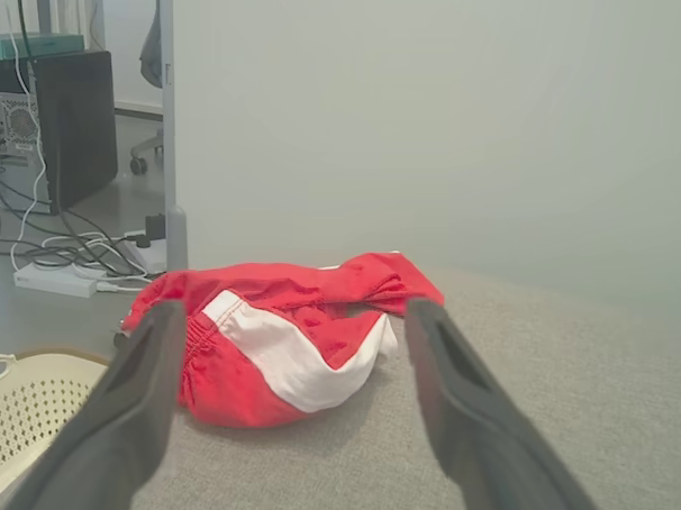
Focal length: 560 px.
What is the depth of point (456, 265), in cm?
88.8
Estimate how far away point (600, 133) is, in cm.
73.9
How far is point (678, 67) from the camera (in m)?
0.68
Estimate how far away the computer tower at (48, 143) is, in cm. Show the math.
Physical size ≈ 44.4 cm
Endpoints: (42, 57), (54, 212)
Size in the image = √((54 − 42)² + (212 − 57)²) = 155 px
Distance = focal length × physical size / size in the image = 560 × 44.4 / 155 = 160.4 cm
